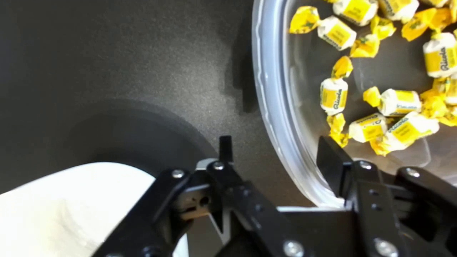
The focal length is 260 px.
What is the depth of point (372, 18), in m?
0.160
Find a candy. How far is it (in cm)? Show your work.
Pixel: (368, 127)
Opposite edges: (363, 117), (372, 139)
Apparent size = sqrt((372 - 363)**2 + (139 - 117)**2) = 24 px
Physical size ~ 1.7 cm
Depth = focal length * physical size / apparent size = 260 * 1.7 / 24 = 18.4 cm
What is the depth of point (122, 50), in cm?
19.6
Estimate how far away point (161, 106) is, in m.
0.212
